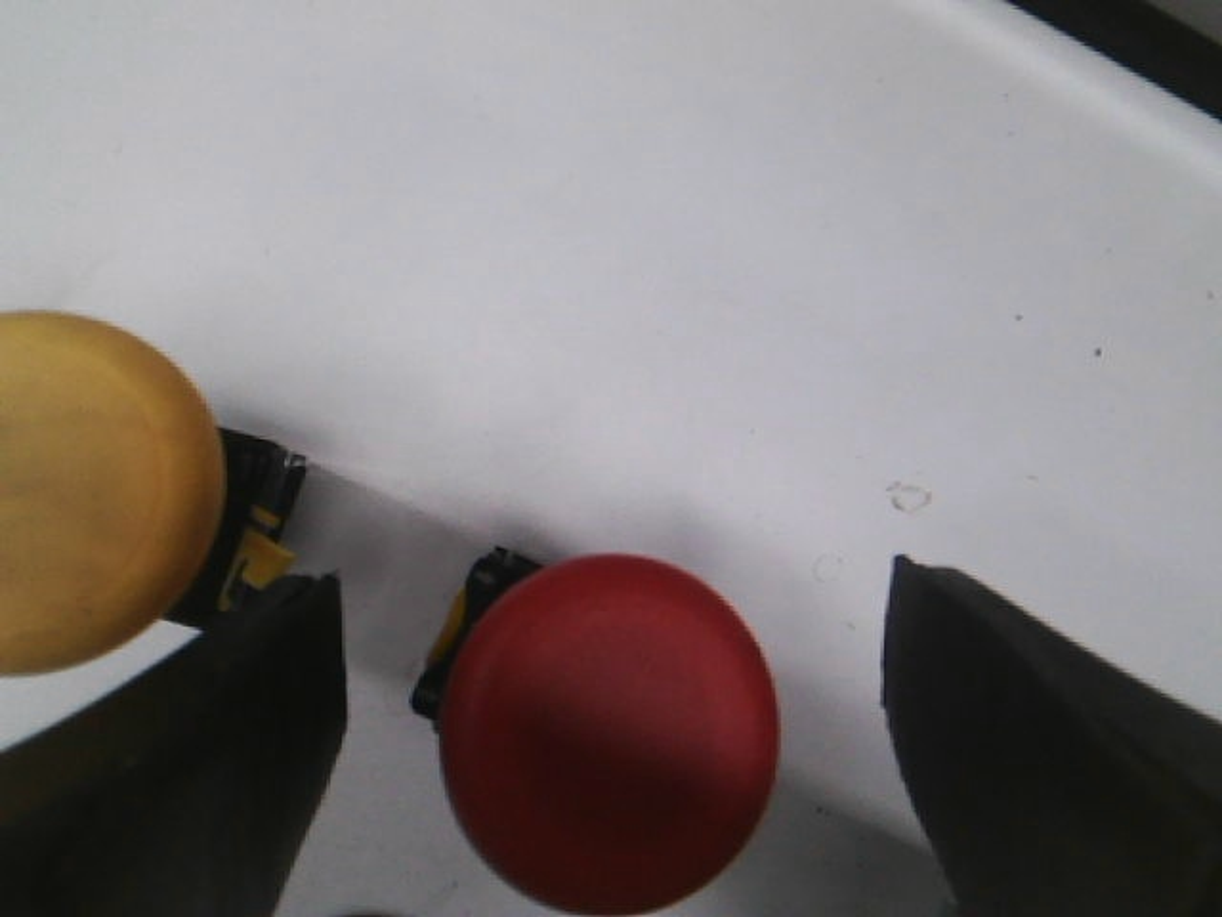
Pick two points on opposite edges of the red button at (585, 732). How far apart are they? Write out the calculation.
Actual span ≈ 3.9 cm
Endpoints: (436, 726), (779, 742)
Span in the image = √((779 - 436)² + (742 - 726)²) = 343 px
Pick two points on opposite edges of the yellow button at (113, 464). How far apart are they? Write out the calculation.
Actual span ≈ 3.4 cm
Endpoints: (113, 327), (113, 648)
Span in the image = 648 - 327 = 321 px
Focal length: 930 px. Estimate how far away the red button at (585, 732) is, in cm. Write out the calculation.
Depth = focal length × actual span / span in the image = 930 × 3.9 / 343 = 10.6 cm
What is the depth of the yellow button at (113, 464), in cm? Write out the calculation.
Depth = focal length × actual span / span in the image = 930 × 3.4 / 321 = 9.9 cm
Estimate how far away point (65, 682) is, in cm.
16.3
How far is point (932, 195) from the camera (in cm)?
20.8
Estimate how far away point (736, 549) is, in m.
0.187
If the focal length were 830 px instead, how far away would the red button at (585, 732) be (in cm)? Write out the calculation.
Depth = focal length × actual span / span in the image = 830 × 3.9 / 343 = 9.4 cm
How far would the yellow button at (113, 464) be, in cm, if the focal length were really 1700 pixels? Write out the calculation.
Depth = focal length × actual span / span in the image = 1700 × 3.4 / 321 = 18.0 cm
